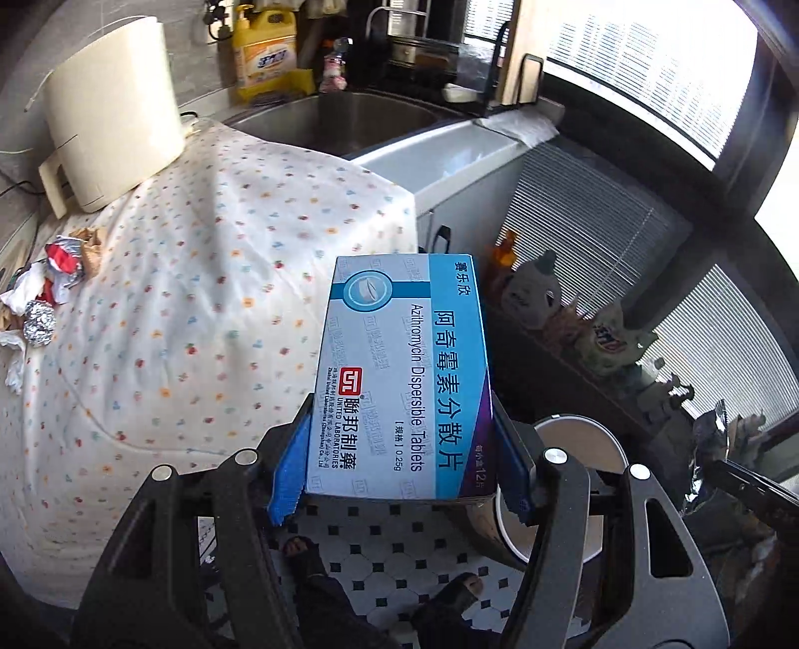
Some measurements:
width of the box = 6.1 cm
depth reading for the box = 9.7 cm
